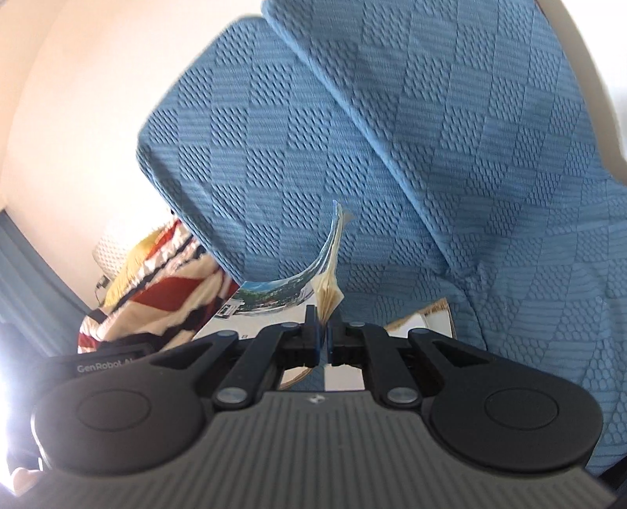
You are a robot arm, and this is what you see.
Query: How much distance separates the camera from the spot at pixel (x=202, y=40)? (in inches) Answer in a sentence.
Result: From the viewpoint of this photo, the spot at pixel (x=202, y=40) is 44.8 in away.
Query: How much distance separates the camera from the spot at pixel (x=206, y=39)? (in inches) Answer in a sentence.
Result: From the viewpoint of this photo, the spot at pixel (x=206, y=39) is 44.8 in away.
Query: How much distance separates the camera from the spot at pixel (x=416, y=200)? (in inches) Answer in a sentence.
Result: From the viewpoint of this photo, the spot at pixel (x=416, y=200) is 14.8 in away.
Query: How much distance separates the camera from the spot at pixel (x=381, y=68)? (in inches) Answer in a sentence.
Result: From the viewpoint of this photo, the spot at pixel (x=381, y=68) is 12.1 in away.
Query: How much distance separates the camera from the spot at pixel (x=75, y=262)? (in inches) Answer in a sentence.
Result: From the viewpoint of this photo, the spot at pixel (x=75, y=262) is 79.0 in away.
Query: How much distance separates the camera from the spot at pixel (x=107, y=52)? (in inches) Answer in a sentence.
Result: From the viewpoint of this photo, the spot at pixel (x=107, y=52) is 43.1 in away.
